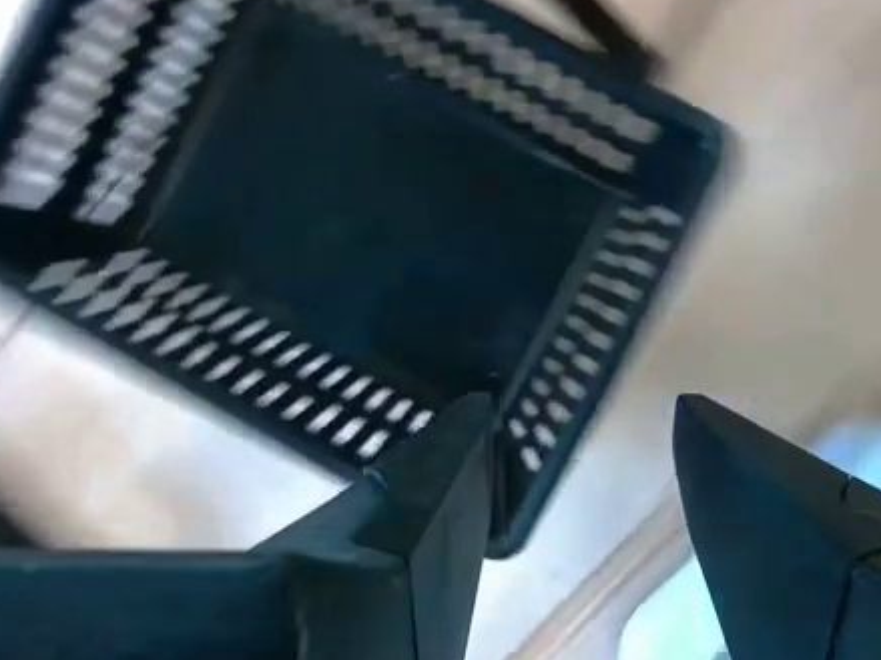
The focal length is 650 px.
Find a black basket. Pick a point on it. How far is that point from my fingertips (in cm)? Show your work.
Where the fingertips would meet: pixel (596, 426), depth ≈ 11.0 cm
Black basket: pixel (316, 179), depth ≈ 19.8 cm
Ahead = object depth − fingertip depth = 19.8 − 11.0 = 8.8 cm
Right of the fingertips ≈ -7.7 cm
Down from the fingertips ≈ -6.0 cm
Distance = √(ahead² + right² + down²) = √(8.8² + (-7.7)² + (-6.0)²) = 13.1 cm
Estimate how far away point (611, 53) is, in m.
0.197
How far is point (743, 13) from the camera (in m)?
0.199
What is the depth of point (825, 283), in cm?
20.3
